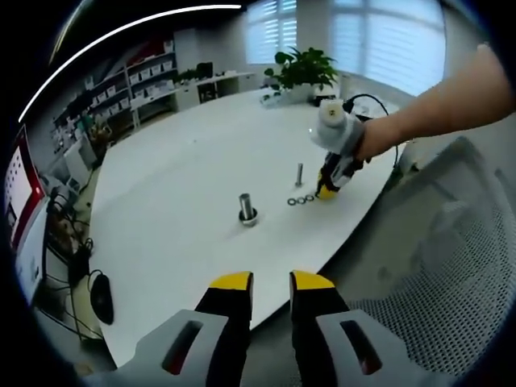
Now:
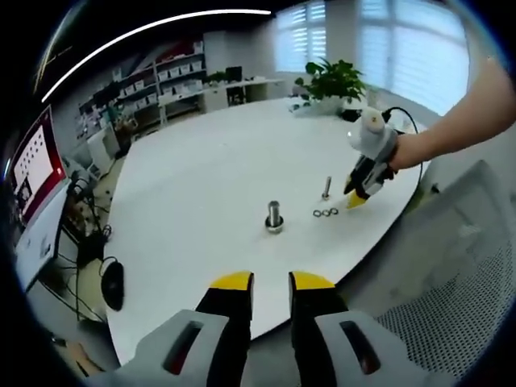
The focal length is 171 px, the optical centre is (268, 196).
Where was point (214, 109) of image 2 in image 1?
[186, 107]
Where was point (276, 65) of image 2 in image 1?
[248, 58]
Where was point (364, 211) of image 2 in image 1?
[339, 197]
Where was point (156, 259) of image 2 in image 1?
[138, 266]
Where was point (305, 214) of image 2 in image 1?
[279, 203]
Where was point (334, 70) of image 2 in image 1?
[304, 58]
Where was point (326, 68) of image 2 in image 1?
[296, 57]
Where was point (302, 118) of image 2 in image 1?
[273, 109]
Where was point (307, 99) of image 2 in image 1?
[277, 89]
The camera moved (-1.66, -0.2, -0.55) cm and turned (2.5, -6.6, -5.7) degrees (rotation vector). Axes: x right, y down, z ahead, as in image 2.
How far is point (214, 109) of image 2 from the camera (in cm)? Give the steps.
Same point in image 1: (186, 107)
Lens distortion: too large to triangulate
Estimated depth ≈ 263.7 cm
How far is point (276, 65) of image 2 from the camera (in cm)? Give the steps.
Same point in image 1: (248, 58)
Lens distortion: too large to triangulate
Estimated depth ≈ 321.2 cm
